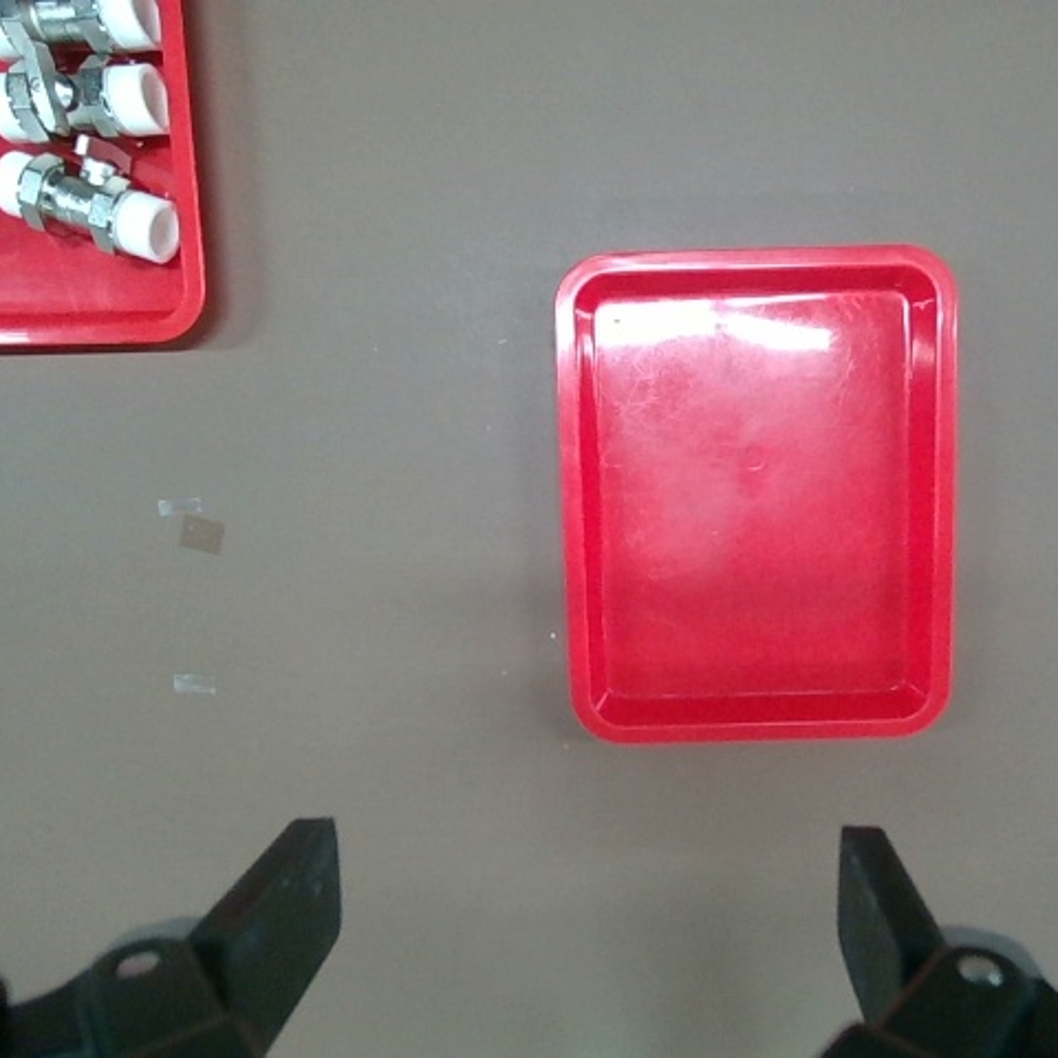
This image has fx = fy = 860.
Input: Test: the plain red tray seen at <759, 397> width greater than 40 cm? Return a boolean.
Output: false
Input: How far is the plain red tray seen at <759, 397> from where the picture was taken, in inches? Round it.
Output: Depth: 23 in.
